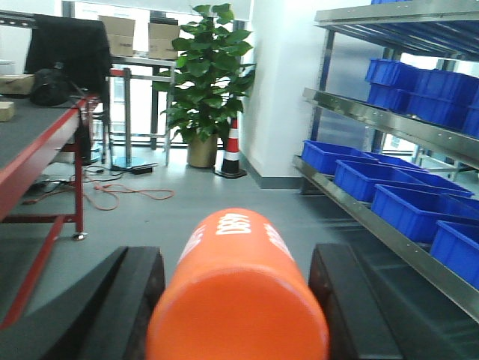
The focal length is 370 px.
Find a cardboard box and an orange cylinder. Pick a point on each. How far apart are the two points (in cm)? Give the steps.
Cardboard box: pixel (162, 34), depth ≈ 276.5 cm
Orange cylinder: pixel (236, 301), depth ≈ 8.6 cm
Gap across the image ≈ 111.8 cm
Depth gap = 276.5 − 8.6 = 267.9 cm
Distance = √(gap across the image² + depth gap²) = √(111.8² + 267.9²) = 290.3 cm
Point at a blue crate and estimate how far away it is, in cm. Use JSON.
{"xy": [454, 247], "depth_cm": 146.2}
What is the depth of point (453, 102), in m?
1.98
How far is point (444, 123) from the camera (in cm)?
200.2
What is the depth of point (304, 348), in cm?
8.3
